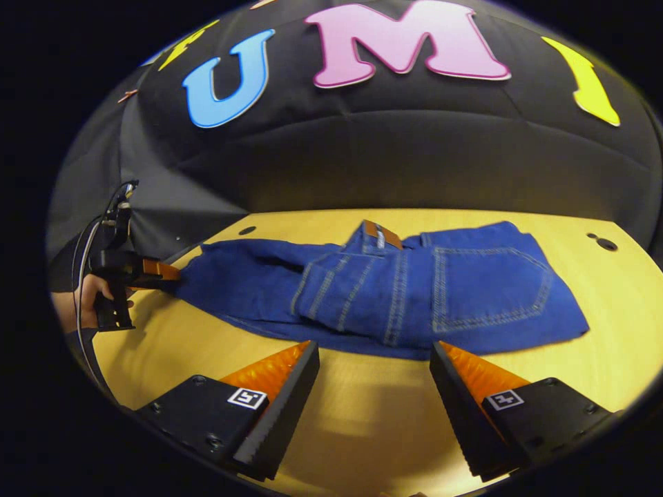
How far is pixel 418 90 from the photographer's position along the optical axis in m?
0.273

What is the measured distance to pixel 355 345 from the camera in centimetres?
18.5

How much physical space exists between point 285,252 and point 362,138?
0.290 meters

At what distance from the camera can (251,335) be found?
0.226m

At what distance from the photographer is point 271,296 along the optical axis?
267mm

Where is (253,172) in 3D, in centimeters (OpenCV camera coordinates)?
(-21.7, -22.6, 53.5)

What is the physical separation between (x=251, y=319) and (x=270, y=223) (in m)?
0.346

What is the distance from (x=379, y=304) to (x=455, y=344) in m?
0.078

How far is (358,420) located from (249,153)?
61.2cm

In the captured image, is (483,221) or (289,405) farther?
(483,221)

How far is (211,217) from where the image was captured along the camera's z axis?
0.656 meters

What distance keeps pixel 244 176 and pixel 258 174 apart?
5.4 centimetres

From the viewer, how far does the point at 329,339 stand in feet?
0.651

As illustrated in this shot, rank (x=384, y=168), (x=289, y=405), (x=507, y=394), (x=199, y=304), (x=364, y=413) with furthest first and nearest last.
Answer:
(x=384, y=168) → (x=199, y=304) → (x=364, y=413) → (x=289, y=405) → (x=507, y=394)

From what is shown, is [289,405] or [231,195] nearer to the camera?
[289,405]

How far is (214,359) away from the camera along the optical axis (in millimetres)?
199

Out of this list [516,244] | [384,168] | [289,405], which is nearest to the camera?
[289,405]

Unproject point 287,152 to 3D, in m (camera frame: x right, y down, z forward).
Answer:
(-0.109, -0.248, 0.461)

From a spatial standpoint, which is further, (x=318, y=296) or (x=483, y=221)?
(x=483, y=221)

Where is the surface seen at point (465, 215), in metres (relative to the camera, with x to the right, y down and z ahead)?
(0.264, -0.079, 0.379)

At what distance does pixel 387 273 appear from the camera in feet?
0.691

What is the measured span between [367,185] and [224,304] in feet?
1.234

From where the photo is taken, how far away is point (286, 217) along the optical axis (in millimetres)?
555
